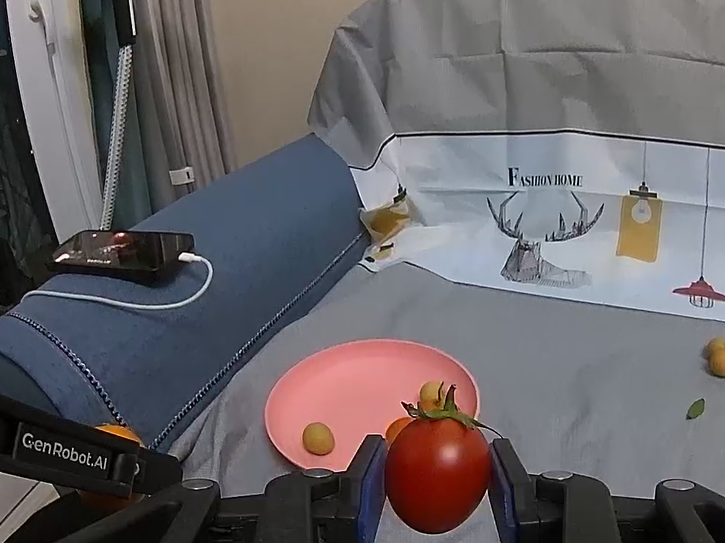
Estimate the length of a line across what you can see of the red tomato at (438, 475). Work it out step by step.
Physical span ≈ 2.8 cm
Endpoints: (438, 419), (438, 533)
Span in pixels = 533 - 419 = 114 px
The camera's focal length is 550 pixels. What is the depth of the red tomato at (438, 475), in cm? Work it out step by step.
Distance = focal length · physical span / span in pixels = 550 · 2.8 / 114 = 13.5 cm
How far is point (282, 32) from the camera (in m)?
1.034
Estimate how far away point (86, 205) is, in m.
1.086
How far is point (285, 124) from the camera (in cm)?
115.3
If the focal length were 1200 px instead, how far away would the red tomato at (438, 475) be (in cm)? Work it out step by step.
Distance = focal length · physical span / span in pixels = 1200 · 2.8 / 114 = 29.5 cm
